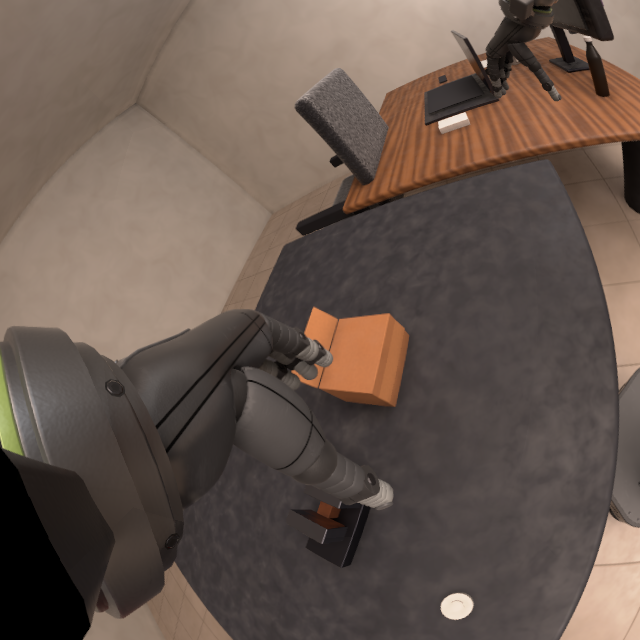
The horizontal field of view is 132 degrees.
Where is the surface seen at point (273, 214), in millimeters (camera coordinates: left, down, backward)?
(762, -1729, -4277)

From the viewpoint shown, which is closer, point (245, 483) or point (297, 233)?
point (245, 483)

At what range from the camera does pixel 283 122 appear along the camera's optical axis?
2.728 metres

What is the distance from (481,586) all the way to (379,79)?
10.825 feet

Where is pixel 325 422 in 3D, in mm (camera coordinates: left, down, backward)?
(-12, 221, -571)

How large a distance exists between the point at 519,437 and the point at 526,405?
1.97 inches

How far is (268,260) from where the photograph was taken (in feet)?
11.031

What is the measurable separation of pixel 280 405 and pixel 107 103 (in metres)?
4.066

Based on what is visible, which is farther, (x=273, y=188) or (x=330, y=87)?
(x=273, y=188)

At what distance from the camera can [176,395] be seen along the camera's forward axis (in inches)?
2.14

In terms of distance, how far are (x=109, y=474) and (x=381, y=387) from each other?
0.455 meters

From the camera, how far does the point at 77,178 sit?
212.1 centimetres

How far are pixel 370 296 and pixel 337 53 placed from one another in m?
2.781

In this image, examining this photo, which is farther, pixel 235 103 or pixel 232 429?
pixel 235 103

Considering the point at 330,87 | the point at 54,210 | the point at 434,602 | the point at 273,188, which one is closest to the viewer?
the point at 434,602

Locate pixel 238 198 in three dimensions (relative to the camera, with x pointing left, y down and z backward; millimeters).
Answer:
(1259, -1877, -3877)

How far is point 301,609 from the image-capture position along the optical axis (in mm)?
336

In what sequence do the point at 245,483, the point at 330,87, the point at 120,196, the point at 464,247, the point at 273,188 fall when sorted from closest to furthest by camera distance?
the point at 464,247 → the point at 245,483 → the point at 330,87 → the point at 120,196 → the point at 273,188

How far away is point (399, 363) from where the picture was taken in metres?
0.502

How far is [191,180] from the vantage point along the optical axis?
10.839 ft

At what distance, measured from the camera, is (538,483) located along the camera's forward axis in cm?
25.4

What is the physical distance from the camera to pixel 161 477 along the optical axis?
3.7 centimetres

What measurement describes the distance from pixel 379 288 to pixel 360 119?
0.980 m
